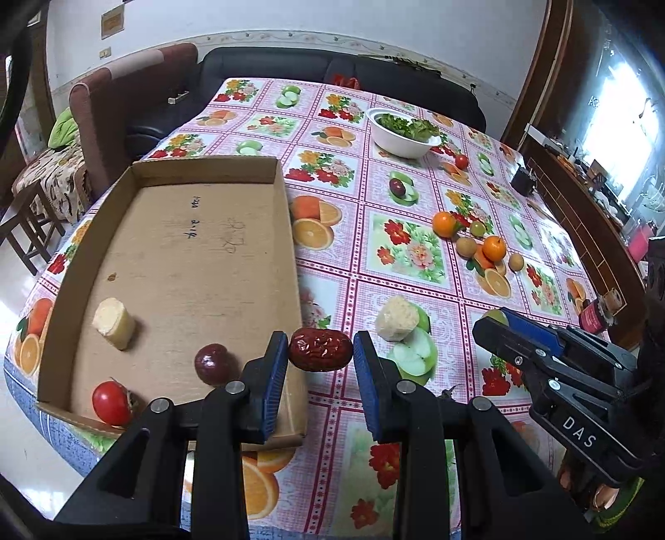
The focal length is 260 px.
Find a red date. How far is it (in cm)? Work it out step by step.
Position in the image: (315, 349)
Endpoints: (318, 371), (322, 329)
Size in the image = √((322 - 318)² + (371 - 329)²) = 42 px
Real size ≈ 2.0 cm
Distance = focal length · real size / size in the image = 260 · 2.0 / 42 = 12.4 cm
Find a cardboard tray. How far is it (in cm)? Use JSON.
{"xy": [190, 242], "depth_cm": 23.2}
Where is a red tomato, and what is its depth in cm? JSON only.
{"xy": [460, 160], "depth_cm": 44.3}
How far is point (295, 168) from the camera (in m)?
0.349
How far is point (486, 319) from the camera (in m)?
0.127
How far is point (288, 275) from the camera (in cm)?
20.1
